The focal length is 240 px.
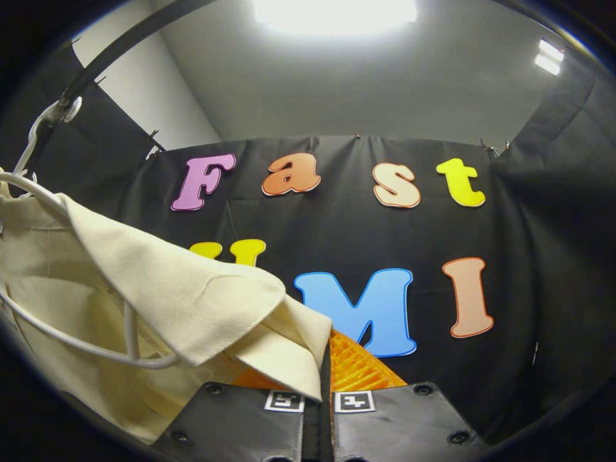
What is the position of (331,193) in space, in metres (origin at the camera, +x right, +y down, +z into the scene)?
(0.082, -0.148, 0.771)

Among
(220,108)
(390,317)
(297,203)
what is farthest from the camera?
(220,108)

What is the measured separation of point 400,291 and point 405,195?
1.234ft

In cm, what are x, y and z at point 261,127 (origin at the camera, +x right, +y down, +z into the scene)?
(-50.4, -124.3, 215.9)

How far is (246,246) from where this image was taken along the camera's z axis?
0.703 m

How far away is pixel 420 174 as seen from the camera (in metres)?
0.786

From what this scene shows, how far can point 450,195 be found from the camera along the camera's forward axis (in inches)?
28.28

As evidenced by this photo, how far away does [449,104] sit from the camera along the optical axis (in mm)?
1491

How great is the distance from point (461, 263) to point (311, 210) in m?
0.524

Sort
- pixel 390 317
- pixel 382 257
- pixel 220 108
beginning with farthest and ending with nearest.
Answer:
1. pixel 220 108
2. pixel 382 257
3. pixel 390 317

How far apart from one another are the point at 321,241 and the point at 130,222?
85.3 cm

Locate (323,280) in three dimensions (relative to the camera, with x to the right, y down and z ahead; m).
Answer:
(0.042, 0.156, 0.618)

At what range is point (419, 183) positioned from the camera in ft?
2.503

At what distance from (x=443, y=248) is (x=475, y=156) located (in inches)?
24.99

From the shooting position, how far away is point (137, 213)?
0.823m

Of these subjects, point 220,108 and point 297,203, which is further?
point 220,108

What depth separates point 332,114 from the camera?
6.365ft

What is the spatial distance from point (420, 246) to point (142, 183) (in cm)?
126.4

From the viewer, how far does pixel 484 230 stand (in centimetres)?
62.6

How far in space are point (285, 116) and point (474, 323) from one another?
232.4 centimetres

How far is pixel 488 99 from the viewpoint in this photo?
123.6 centimetres

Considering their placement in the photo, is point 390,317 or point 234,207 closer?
point 390,317
